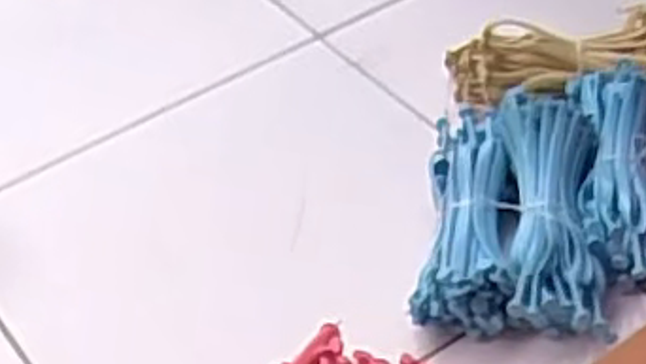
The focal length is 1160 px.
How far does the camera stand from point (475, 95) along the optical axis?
3.268ft

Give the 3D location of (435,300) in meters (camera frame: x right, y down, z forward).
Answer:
(0.078, 0.082, 0.796)

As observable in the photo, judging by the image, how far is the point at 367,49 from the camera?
3.581 feet

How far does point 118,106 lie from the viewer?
1.377 metres

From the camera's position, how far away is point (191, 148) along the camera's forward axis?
103.4cm

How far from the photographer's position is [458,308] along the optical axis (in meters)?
0.795

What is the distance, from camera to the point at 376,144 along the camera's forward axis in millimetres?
1039

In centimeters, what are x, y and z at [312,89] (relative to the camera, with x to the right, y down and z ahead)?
(-0.8, -8.2, 104.1)

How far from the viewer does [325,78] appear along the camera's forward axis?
1050 mm

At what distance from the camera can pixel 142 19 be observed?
1.341m

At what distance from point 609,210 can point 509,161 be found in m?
0.092

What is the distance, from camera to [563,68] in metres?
0.980

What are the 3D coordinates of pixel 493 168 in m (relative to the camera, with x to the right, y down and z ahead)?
(0.132, -0.010, 0.887)
